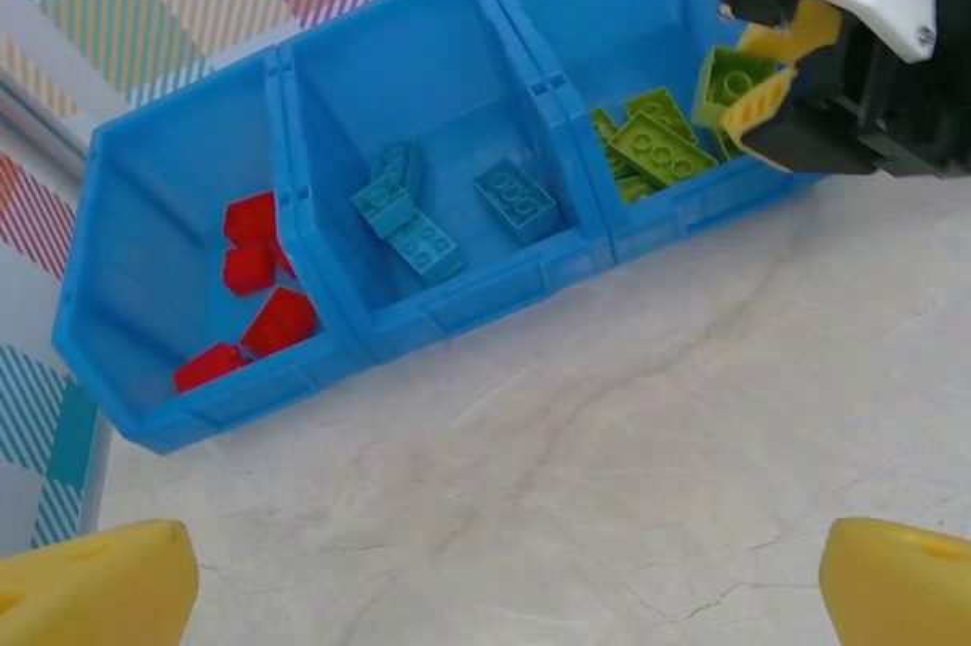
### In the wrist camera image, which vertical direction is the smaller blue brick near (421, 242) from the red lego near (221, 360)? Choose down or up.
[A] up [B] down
A

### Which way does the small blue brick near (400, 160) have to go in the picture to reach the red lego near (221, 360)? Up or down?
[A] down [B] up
A

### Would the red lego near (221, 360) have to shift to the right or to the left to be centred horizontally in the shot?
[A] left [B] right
B

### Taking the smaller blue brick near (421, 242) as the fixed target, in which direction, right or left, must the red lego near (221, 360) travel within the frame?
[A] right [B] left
A

